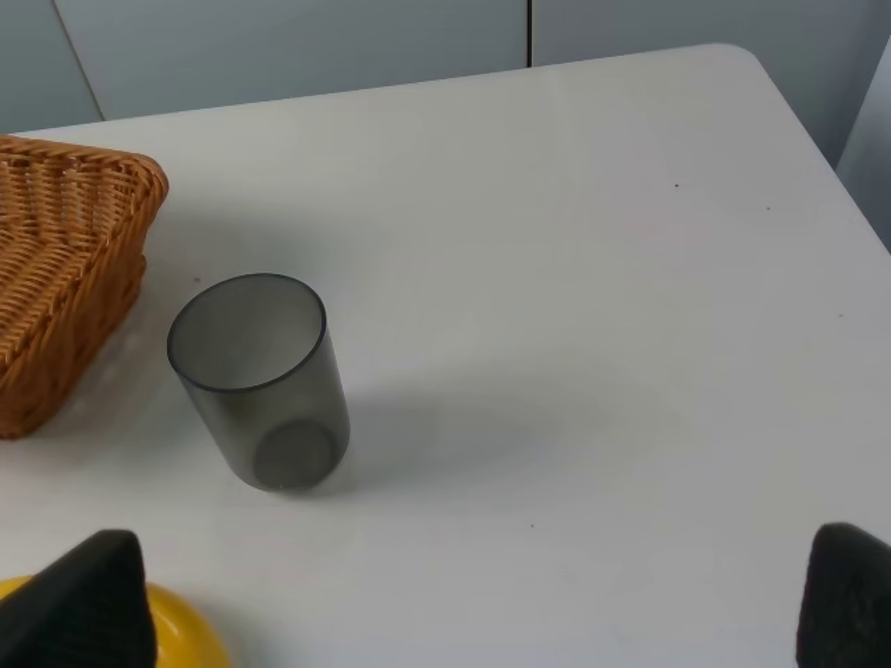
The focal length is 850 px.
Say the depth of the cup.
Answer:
~39.6 centimetres.
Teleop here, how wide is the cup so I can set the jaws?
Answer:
~6.4 centimetres.
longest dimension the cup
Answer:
~10.3 centimetres.
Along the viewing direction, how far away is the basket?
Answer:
~50.4 centimetres.
